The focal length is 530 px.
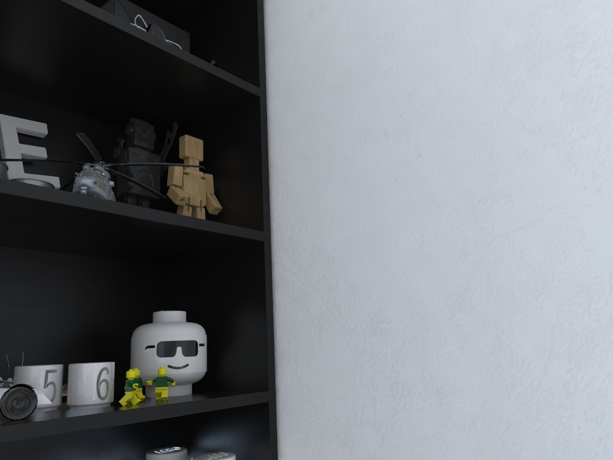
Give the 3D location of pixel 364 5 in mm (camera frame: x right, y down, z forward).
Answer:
(109, -429, 995)

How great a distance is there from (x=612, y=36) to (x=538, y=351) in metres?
0.44

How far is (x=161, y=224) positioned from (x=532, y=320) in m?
0.58

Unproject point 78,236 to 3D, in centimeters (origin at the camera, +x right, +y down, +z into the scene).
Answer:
(-40, 0, 93)

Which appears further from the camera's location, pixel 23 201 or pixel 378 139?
pixel 378 139

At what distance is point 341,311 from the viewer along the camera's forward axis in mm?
933

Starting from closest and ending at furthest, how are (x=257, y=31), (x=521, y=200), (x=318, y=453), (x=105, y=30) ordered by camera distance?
1. (x=521, y=200)
2. (x=105, y=30)
3. (x=318, y=453)
4. (x=257, y=31)

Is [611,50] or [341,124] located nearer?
[611,50]

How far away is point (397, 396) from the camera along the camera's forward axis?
33.2 inches

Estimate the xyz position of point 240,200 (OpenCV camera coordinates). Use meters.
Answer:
(-0.14, -0.07, 1.10)

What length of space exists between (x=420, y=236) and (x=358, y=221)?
0.41 ft

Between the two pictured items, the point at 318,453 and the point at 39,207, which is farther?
the point at 318,453

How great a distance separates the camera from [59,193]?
727mm

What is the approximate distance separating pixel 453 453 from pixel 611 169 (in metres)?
0.45

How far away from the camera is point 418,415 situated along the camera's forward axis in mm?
818

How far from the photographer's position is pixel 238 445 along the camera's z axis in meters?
1.01

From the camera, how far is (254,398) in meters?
0.95

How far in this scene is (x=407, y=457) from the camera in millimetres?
819

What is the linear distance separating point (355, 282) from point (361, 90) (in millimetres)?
351

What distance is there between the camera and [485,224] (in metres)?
0.79

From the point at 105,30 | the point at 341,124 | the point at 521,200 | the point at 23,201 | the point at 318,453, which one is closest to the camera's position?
the point at 23,201

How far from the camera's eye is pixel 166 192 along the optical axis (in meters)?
1.26

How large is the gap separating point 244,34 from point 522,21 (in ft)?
1.96
